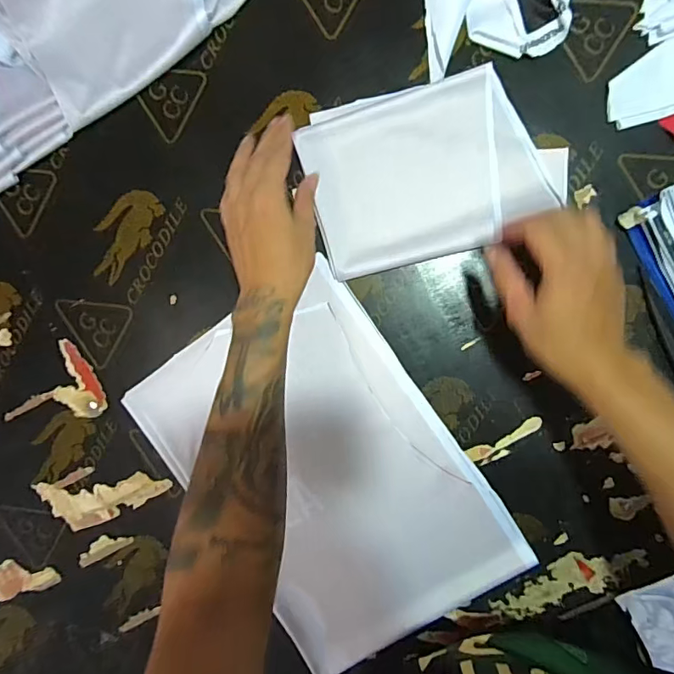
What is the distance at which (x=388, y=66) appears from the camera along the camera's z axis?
50.1cm

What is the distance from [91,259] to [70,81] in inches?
7.18

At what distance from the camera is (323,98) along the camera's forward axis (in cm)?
50.9

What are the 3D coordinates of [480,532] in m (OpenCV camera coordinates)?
(0.157, 0.215, 0.517)

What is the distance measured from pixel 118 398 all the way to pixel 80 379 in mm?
51

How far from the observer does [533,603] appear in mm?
512

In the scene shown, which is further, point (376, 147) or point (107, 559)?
point (107, 559)

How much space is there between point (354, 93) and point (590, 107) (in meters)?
0.235

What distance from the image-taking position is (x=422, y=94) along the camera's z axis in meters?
0.494

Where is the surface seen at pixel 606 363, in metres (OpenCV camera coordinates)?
(0.206, 0.021, 0.364)

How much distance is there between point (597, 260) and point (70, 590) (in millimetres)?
663

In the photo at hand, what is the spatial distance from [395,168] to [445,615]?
488mm

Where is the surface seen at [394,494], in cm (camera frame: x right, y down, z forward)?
(6.4, 17.7, 53.2)

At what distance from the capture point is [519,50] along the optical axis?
476 mm

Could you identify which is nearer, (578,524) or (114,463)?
(578,524)

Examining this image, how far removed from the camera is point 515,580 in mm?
512

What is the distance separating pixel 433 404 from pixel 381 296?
12.9cm

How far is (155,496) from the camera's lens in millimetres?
550

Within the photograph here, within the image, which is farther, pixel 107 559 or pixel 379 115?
pixel 107 559

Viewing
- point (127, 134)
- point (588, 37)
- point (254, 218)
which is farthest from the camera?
point (127, 134)

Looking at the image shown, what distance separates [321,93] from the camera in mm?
509

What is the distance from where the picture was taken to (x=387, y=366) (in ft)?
1.690

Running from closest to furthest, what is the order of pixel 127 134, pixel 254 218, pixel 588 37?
pixel 254 218
pixel 588 37
pixel 127 134
